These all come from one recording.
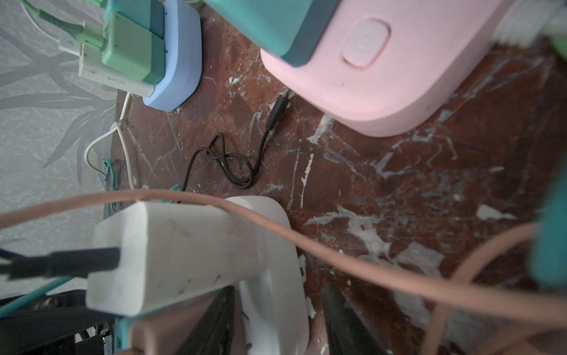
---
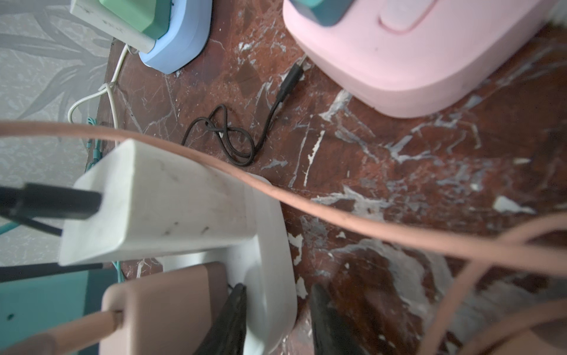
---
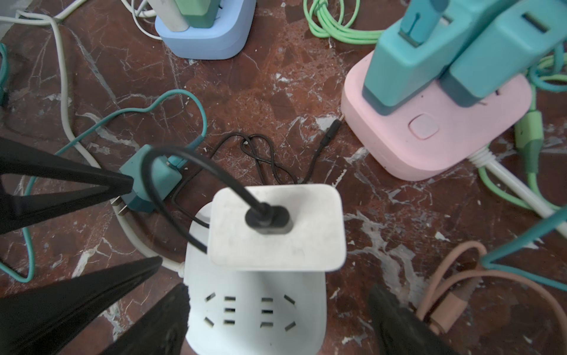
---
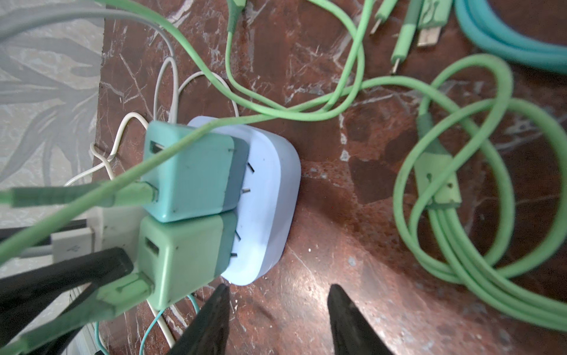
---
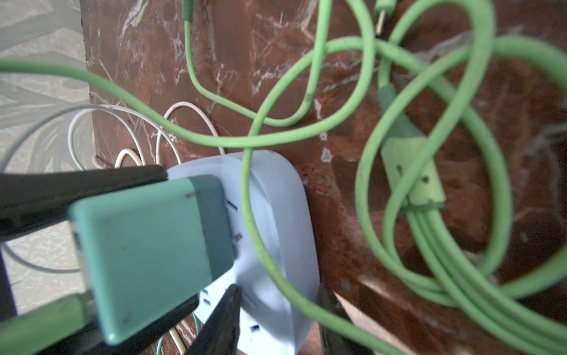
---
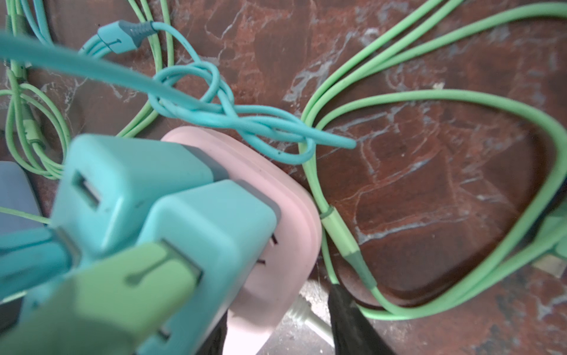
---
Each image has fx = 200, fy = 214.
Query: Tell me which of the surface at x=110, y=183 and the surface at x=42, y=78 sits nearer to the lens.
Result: surface at x=110, y=183
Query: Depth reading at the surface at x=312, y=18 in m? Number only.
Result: 0.106
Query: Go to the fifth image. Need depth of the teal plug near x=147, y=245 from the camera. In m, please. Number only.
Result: 0.062
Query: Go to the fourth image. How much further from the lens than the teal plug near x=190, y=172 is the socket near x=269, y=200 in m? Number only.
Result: 0.022
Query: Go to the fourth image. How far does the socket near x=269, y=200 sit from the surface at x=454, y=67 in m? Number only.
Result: 0.102
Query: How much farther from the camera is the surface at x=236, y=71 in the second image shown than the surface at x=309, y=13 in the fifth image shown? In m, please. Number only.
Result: 0.083
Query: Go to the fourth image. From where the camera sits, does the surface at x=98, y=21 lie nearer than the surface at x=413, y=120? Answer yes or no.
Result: no
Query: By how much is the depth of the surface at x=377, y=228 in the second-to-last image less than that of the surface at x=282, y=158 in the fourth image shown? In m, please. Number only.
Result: 0.029
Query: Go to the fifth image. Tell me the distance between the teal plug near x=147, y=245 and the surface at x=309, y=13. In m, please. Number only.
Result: 0.106
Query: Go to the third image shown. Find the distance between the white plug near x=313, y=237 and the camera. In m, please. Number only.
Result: 0.078
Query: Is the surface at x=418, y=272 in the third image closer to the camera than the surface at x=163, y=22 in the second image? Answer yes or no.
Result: yes
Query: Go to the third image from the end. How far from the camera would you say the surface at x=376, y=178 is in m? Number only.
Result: 0.111
